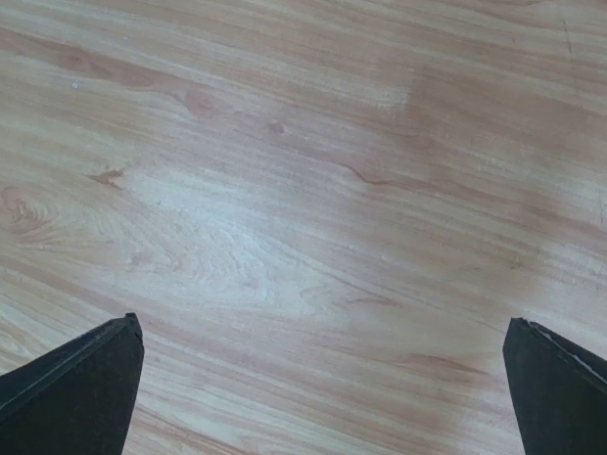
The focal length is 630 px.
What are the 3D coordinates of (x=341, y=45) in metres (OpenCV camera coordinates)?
(0.021, -0.099, 0.349)

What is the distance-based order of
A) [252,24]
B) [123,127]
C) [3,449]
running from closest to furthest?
[3,449] → [252,24] → [123,127]

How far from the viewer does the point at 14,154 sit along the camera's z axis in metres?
0.41

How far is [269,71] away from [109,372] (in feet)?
0.86

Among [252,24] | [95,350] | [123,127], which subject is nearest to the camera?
[95,350]

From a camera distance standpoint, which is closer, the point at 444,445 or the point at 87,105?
the point at 444,445

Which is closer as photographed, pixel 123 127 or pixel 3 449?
pixel 3 449

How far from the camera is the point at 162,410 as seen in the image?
0.40 metres

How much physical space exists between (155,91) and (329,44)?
0.11 m

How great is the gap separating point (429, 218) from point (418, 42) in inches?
3.68

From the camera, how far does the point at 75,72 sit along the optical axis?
396mm

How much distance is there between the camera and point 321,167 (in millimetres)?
356

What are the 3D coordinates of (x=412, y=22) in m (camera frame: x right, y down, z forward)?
(0.058, -0.108, 0.337)

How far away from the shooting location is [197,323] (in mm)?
384

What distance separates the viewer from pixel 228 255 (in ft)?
1.23

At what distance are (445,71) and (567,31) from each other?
0.06 m

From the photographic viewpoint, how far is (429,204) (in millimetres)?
341

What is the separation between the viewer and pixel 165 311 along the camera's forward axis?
39.0cm

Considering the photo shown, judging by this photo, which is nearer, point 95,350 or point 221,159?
point 95,350

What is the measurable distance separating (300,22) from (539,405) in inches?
11.02

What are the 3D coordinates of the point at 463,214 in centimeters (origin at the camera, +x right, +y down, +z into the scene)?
(8.6, -0.7, 33.6)

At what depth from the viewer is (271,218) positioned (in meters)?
0.37

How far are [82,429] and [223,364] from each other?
272 mm
